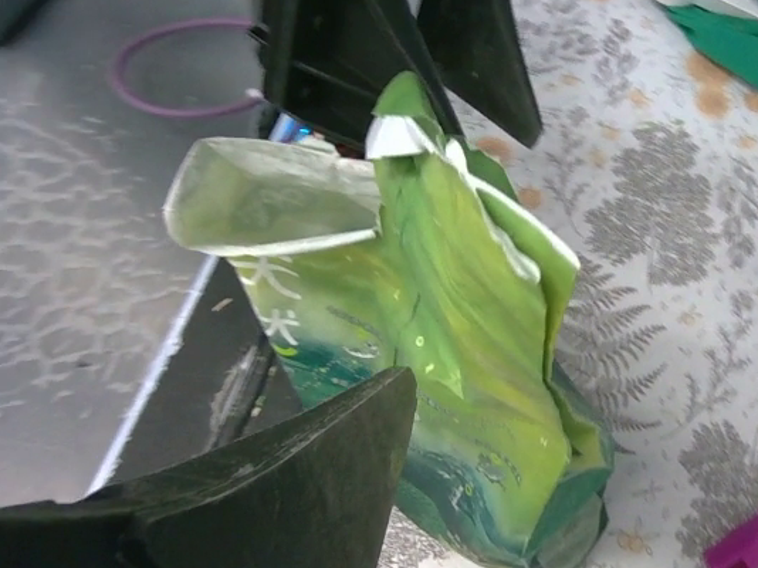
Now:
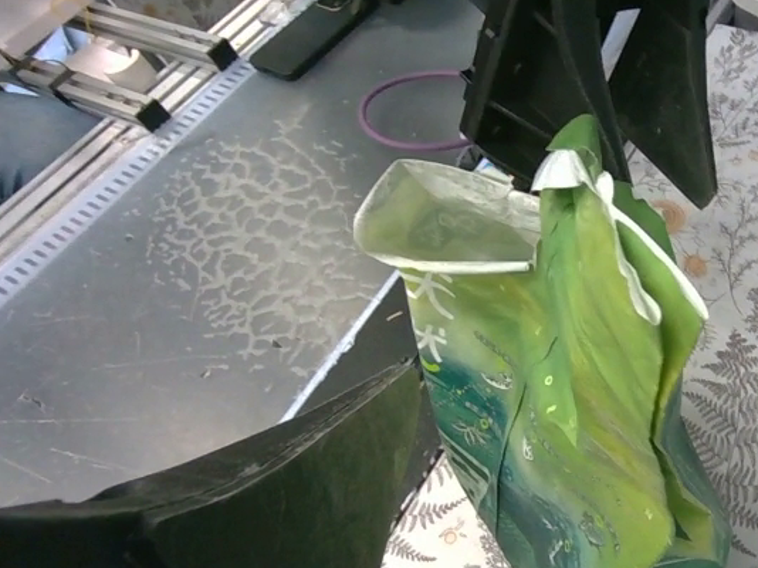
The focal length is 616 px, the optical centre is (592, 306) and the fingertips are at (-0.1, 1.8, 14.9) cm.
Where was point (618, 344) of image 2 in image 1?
[499, 302]
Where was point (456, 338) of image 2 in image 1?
[308, 317]
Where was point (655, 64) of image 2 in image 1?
[459, 6]
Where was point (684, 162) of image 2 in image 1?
[507, 105]
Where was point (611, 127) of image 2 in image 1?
[432, 78]
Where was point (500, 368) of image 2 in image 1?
[362, 338]
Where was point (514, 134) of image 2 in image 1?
[326, 94]
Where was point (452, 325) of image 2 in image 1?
[300, 305]
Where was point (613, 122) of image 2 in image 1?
[434, 73]
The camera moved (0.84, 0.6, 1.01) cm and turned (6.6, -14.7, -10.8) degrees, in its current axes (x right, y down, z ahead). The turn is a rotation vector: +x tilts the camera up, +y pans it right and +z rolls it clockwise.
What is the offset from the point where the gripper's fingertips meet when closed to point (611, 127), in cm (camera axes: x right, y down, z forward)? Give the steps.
Match in image 1: (432, 78)
Lens distortion: small
Corrected for the turn = (432, 78) rotated by (-6.6, 14.7, 10.8) degrees = (631, 150)
Disparity in y = 150 − 127 = 23 px
Pixels from centre = 150 − 306 = -156 px
Depth = (focal length × move down − pixels from centre × move ahead) ÷ disparity = (616 × 0.6 − (-156) × 1.01) ÷ 23 = (369.6 − (-157.56)) ÷ 23 = 527.16 ÷ 23 = 22.9 cm
Right of the camera = (x − centre x) × depth ÷ focal length = (611 − 592) × 22.9 ÷ 616 = 0.7 cm
Down from the camera = (y − centre y) × depth ÷ focal length = (127 − 306) × 22.9 ÷ 616 = -6.7 cm
Offset = (right, down, depth) − fingertips = (0.7, -6.7, 22.9) − (-0.1, 1.8, 14.9) = (0.8, -8.5, 8.0) cm
Would the fingertips close on that exact spot? no
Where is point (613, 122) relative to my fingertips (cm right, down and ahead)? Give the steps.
Match in image 1: (434, 73)
Lens distortion: small
Corrected for the turn = (434, 73) rotated by (-6.6, 14.7, 10.8) degrees = (634, 146)
Disparity in y = 146 − 122 = 24 px
Pixels from centre = 146 − 306 = -160 px
Depth = (focal length × move down − pixels from centre × move ahead) ÷ disparity = (616 × 0.6 − (-160) × 1.01) ÷ 24 = (369.6 − (-161.6)) ÷ 24 = 531.2 ÷ 24 = 22.1 cm
Right of the camera = (x − centre x) × depth ÷ focal length = (613 − 592) × 22.1 ÷ 616 = 0.8 cm
Down from the camera = (y − centre y) × depth ÷ focal length = (122 − 306) × 22.1 ÷ 616 = -6.6 cm
Offset = (right, down, depth) − fingertips = (0.8, -6.6, 22.1) − (-0.1, 1.8, 14.9) = (0.9, -8.4, 7.2) cm
Would the fingertips close on that exact spot? no
